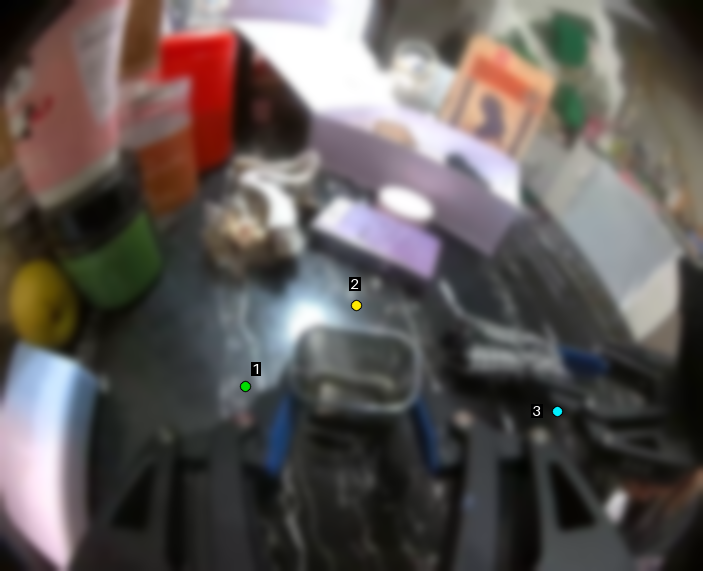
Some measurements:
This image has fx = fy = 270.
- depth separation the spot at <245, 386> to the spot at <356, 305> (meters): 0.044
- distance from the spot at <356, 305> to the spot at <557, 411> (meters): 0.141
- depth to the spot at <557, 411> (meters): 0.110
